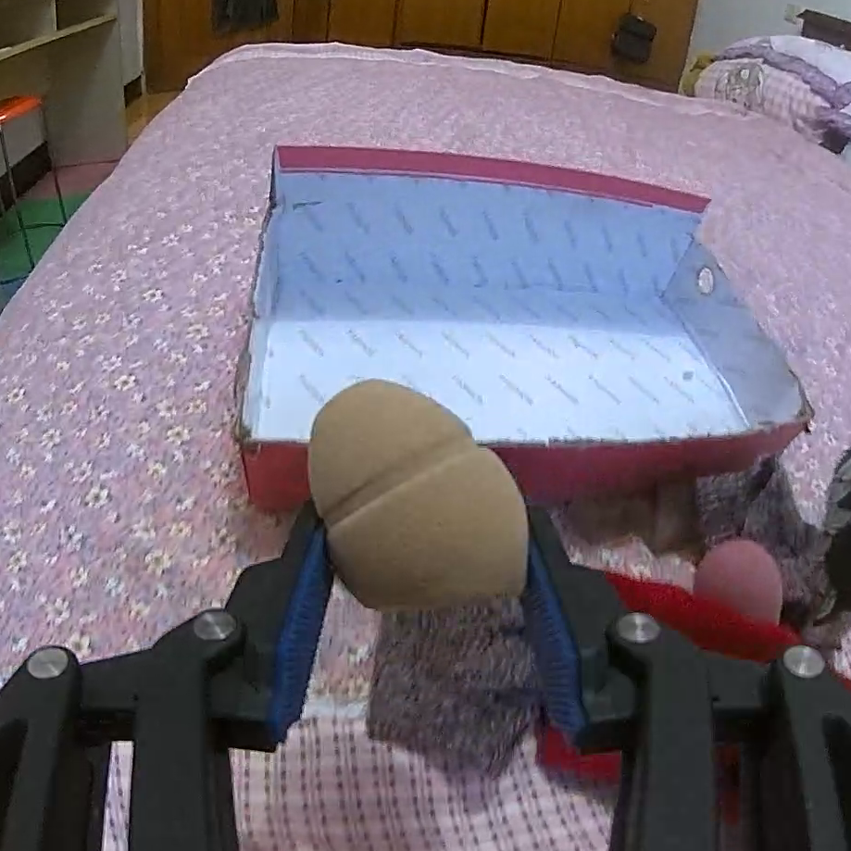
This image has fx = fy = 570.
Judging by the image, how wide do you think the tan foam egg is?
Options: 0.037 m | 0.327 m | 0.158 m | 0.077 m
0.037 m
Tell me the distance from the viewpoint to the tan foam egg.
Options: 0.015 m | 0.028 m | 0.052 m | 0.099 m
0.099 m
